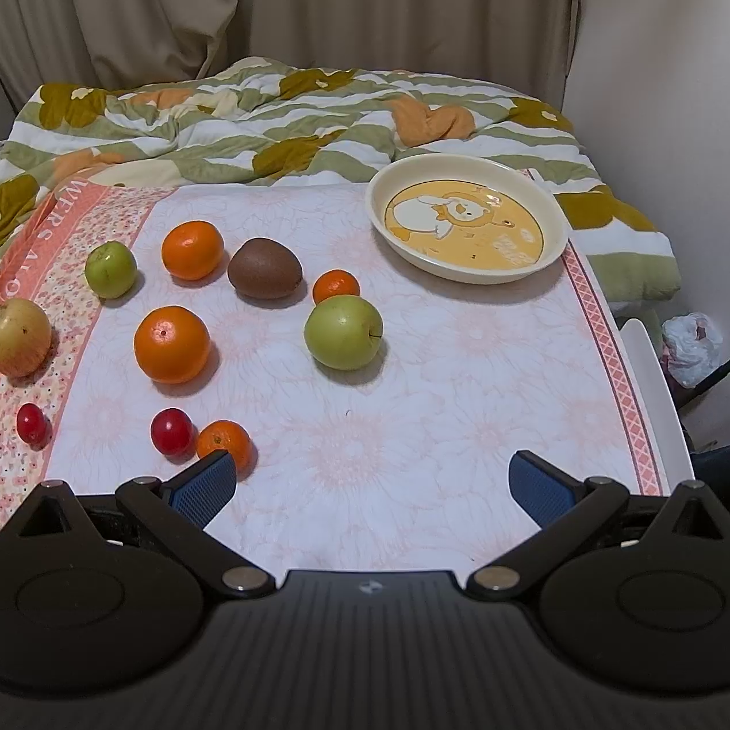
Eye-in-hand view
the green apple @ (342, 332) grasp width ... 5.5cm
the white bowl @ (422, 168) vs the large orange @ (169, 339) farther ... the white bowl
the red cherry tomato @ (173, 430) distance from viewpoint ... 26.0cm
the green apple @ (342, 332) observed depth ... 28.8cm
